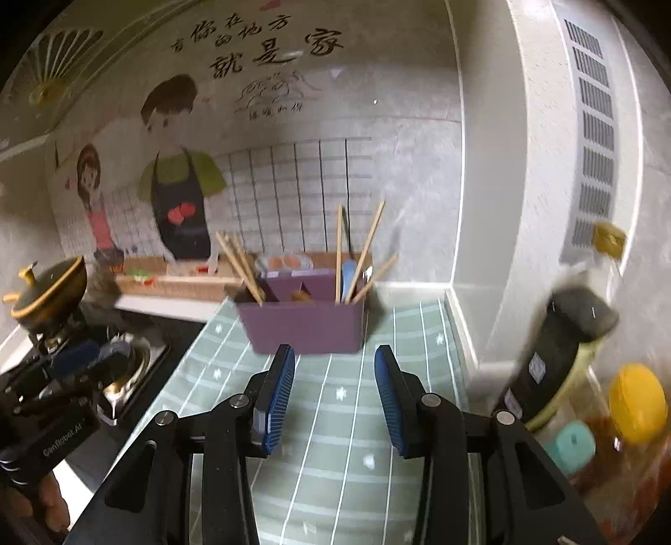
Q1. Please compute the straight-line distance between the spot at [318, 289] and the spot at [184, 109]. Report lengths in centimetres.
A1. 43.2 cm

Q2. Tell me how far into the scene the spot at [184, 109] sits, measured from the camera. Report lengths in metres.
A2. 0.341 m

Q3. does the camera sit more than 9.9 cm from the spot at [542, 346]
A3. Yes

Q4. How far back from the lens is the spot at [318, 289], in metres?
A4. 0.416 m

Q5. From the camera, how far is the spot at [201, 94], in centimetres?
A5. 32.5 cm

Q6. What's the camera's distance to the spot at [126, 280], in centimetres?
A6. 59.0 cm

